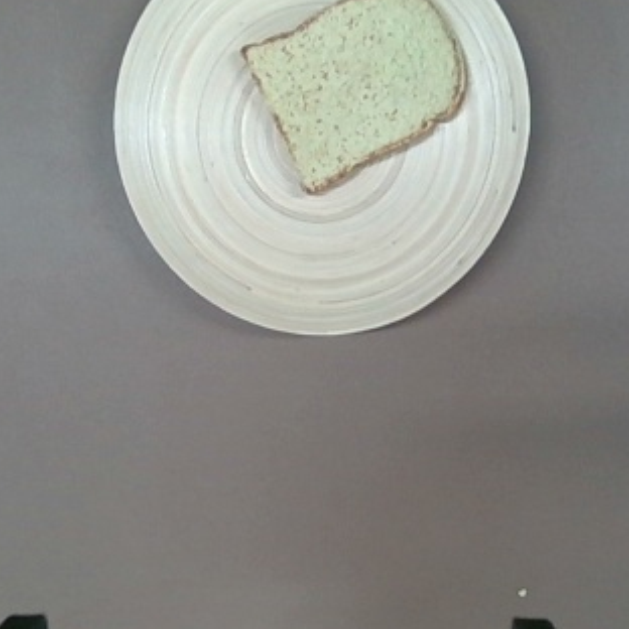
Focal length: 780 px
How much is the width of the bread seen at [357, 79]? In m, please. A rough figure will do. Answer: Around 0.14 metres, I'd say.
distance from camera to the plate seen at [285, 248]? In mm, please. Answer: 610 millimetres.
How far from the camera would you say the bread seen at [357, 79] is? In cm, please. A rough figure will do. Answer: It's about 57 centimetres away.
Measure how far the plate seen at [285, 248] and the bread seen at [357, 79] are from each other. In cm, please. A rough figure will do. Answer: Around 14 centimetres, point to point.
